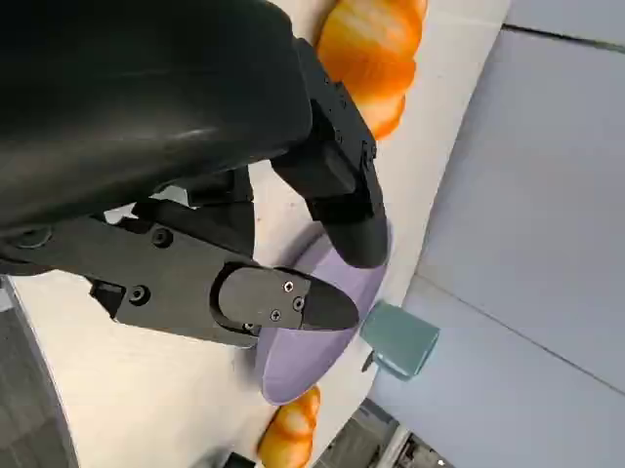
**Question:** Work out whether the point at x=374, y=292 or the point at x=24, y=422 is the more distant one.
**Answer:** point at x=24, y=422

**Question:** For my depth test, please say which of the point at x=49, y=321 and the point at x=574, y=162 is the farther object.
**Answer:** point at x=574, y=162

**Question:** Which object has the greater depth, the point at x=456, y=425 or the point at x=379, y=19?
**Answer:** point at x=456, y=425

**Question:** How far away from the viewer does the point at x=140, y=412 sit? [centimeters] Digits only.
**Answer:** 24

